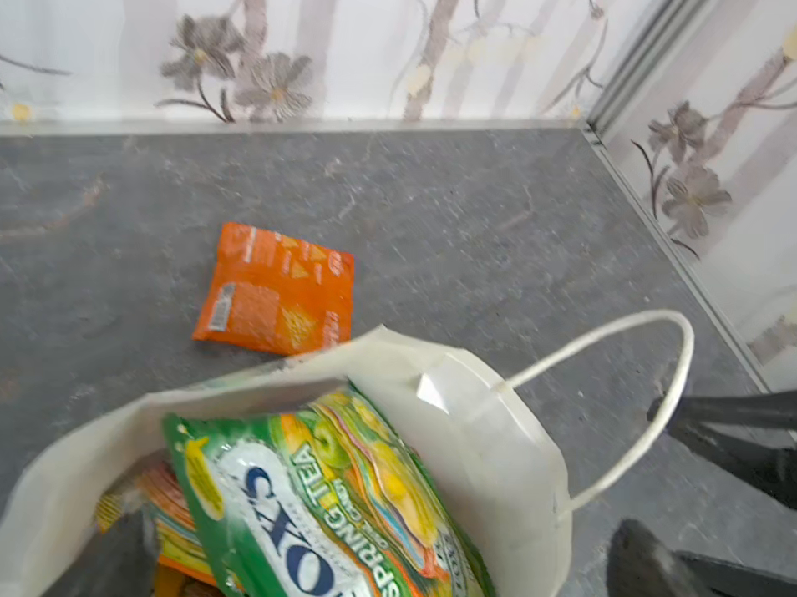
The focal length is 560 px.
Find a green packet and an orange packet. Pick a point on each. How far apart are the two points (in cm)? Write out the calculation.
Green packet: at (324, 551), depth ≈ 21.6 cm
Orange packet: at (276, 290), depth ≈ 54.6 cm
Gap across the image ≈ 9.7 cm
Depth gap = 54.6 − 21.6 = 33.0 cm
Total distance = √(gap across the image² + depth gap²) = √(9.7² + 33.0²) = 34.4 cm
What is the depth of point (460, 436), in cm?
30.4
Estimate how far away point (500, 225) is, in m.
0.748
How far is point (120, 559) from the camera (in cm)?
8.3
